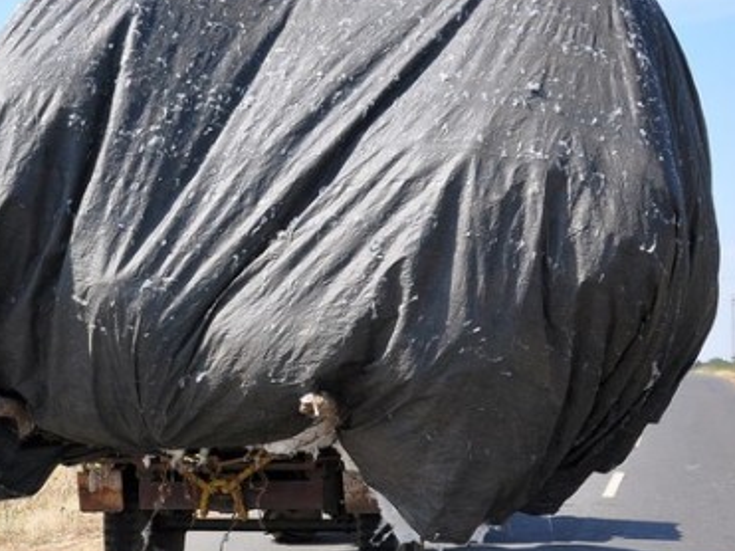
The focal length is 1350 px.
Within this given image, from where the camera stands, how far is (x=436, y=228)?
6055mm

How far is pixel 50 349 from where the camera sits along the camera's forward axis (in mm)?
6477

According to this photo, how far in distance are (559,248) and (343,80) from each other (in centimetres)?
145

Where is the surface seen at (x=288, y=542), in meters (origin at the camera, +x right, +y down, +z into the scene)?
(-0.59, 1.99, 10.08)

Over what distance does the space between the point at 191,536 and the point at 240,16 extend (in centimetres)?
565

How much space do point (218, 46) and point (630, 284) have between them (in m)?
2.44

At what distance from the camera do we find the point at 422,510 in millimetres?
6137

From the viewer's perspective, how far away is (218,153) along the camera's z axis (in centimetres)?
661

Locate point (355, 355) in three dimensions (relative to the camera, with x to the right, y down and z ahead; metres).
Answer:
(-0.05, 0.35, 6.01)

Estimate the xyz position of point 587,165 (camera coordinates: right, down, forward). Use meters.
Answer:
(0.97, -0.49, 6.18)

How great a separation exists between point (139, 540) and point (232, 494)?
3.04 feet

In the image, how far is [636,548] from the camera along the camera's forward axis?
10.6m

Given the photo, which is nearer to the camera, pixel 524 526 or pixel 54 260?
pixel 54 260

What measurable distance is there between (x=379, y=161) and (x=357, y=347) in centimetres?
92

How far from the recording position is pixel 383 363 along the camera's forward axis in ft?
19.7

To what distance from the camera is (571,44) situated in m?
6.64

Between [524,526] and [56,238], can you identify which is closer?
[56,238]

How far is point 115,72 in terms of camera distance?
681 cm

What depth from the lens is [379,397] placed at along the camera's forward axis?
6076mm

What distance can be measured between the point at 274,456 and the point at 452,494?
132cm

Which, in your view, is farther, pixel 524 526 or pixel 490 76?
pixel 524 526
